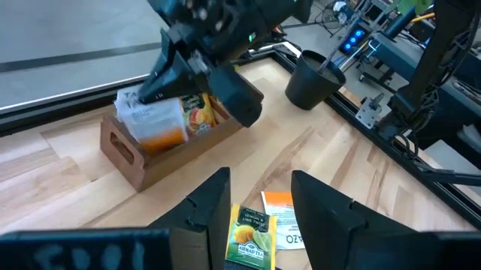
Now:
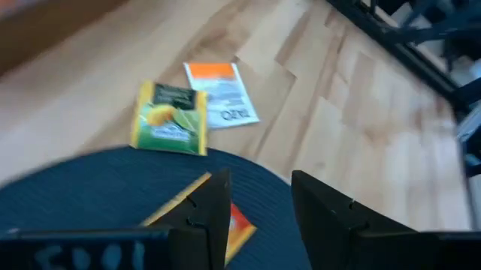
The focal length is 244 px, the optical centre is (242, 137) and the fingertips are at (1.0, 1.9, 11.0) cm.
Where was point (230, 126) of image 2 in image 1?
[292, 249]
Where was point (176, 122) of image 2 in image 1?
[254, 241]
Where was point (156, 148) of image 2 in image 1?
[239, 262]
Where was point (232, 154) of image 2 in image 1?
out of view
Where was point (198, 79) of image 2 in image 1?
[270, 206]
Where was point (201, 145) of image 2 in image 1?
[272, 265]
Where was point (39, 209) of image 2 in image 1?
out of view
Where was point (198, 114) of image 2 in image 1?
[269, 235]
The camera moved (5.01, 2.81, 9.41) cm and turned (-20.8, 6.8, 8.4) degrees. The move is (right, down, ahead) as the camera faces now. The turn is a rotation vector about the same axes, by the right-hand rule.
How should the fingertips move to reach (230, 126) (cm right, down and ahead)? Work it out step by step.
Match in image 1: (292, 249)
Lens distortion: small
With the camera's turn undone = (292, 249) rotated by (20.8, -6.8, -8.4) degrees = (267, 147)
Parallax in x = 267 - 230 = 37 px
Pixels from centre = 267 - 242 = 25 px
Depth = (focal length * move right - pixels from centre * move ahead) / parallax = (244 * 5.01 - 25 * 9.41) / 37 = (1222.44 - 235.25) / 37 = 987.19 / 37 = 26.7 cm
Right of the camera = (x - centre x) * depth / focal length = (230 - 242) * 26.7 / 244 = -1.3 cm
Down from the camera = (y - centre y) * depth / focal length = (126 - 137) * 26.7 / 244 = -1.2 cm
Offset = (right, down, depth) - fingertips = (-1.3, -1.2, 26.7) - (1.0, 1.9, 11.0) = (-2.3, -3.1, 15.7) cm
Is that point where the fingertips would close? no
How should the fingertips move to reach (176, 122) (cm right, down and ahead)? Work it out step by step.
Match in image 1: (254, 241)
Lens distortion: small
With the camera's turn undone = (254, 241) rotated by (20.8, -6.8, -8.4) degrees = (233, 146)
Parallax in x = 233 - 176 = 57 px
Pixels from centre = 233 - 242 = -9 px
Depth = (focal length * move right - pixels from centre * move ahead) / parallax = (244 * 5.01 - (-9) * 9.41) / 57 = (1222.44 - (-84.69)) / 57 = 1307.13 / 57 = 22.9 cm
Right of the camera = (x - centre x) * depth / focal length = (176 - 242) * 22.9 / 244 = -6.2 cm
Down from the camera = (y - centre y) * depth / focal length = (122 - 137) * 22.9 / 244 = -1.4 cm
Offset = (right, down, depth) - fingertips = (-6.2, -1.4, 22.9) - (1.0, 1.9, 11.0) = (-7.2, -3.3, 11.9) cm
Is that point where the fingertips would close? no
